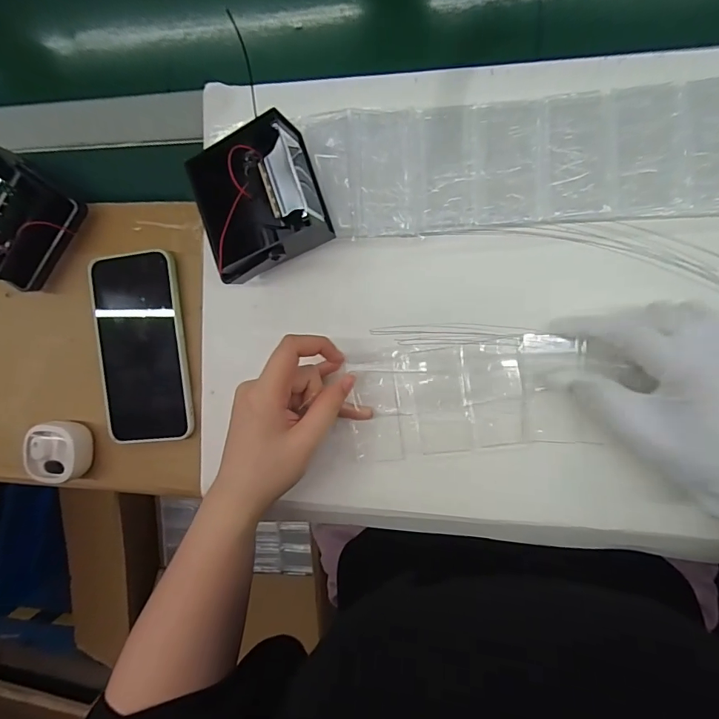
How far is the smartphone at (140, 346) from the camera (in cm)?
36.1
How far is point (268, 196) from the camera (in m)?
0.294
